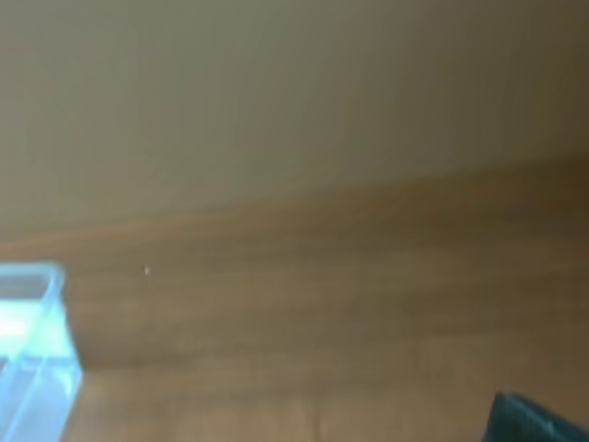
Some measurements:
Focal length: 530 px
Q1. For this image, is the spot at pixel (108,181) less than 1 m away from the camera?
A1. Yep

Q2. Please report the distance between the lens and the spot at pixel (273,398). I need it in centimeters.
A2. Estimated at 39 cm.

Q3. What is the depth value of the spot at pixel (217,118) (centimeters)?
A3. Close to 57 cm.

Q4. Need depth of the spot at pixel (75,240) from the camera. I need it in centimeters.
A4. 58 cm from the camera.

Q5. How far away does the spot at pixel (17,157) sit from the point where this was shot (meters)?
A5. About 0.54 m.

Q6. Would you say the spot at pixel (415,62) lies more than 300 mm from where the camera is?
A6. Yep

